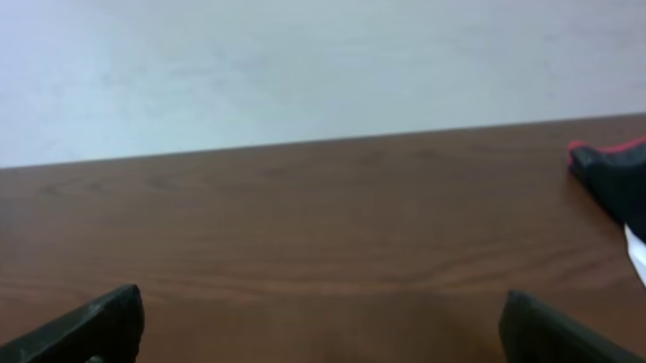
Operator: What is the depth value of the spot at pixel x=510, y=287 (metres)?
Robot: 0.305 m
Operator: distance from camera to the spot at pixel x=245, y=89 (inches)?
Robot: 23.4 in
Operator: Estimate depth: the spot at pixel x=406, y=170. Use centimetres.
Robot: 49.7 cm
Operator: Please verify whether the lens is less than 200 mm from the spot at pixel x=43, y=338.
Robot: yes
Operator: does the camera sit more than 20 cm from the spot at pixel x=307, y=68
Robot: yes
